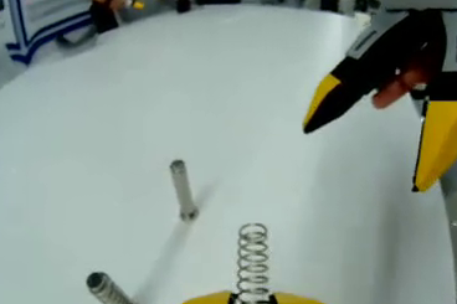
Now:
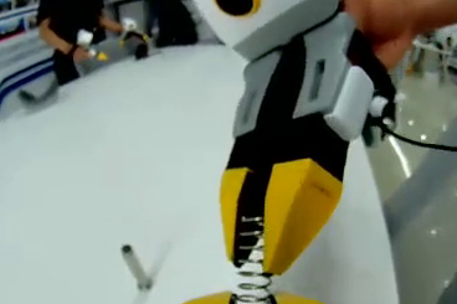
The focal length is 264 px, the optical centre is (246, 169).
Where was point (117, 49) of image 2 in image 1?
[156, 1]
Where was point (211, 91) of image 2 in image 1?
[259, 42]
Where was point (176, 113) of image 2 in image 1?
[224, 58]
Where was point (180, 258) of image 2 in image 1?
[231, 190]
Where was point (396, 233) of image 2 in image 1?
[451, 192]
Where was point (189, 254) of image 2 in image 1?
[241, 187]
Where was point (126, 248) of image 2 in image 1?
[176, 164]
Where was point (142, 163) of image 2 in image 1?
[189, 98]
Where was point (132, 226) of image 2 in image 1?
[177, 155]
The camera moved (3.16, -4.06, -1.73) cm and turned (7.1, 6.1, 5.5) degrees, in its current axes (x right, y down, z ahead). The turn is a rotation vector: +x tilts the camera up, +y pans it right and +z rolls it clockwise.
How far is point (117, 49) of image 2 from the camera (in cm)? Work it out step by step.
Same point in image 1: (156, 1)
Lens distortion: too large to triangulate
Estimated depth ~ 133.5 cm
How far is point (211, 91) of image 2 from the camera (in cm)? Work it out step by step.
Same point in image 1: (259, 42)
Lens distortion: too large to triangulate
Estimated depth ~ 70.6 cm
